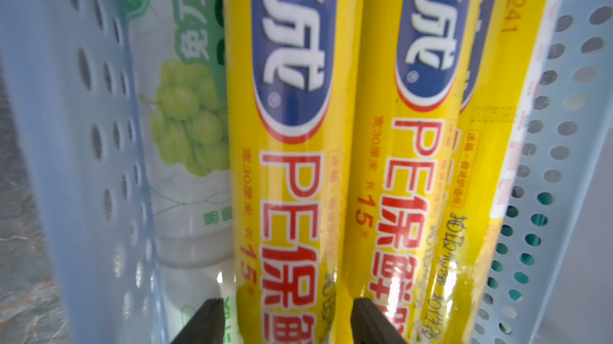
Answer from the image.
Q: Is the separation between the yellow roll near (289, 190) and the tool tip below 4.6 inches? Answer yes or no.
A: yes
